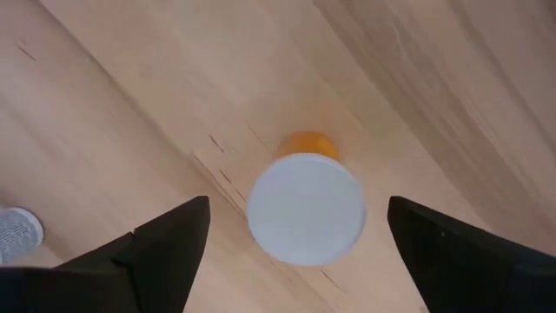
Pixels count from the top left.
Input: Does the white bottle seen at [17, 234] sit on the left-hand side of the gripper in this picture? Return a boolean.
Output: True
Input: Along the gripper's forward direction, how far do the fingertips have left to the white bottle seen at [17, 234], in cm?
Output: 6.5 cm from the fingertips.
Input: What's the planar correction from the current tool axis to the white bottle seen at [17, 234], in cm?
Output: You'd move 18.8 cm to the left and 6.0 cm down.
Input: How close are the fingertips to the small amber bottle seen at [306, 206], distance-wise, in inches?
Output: Close to 0.3 in.
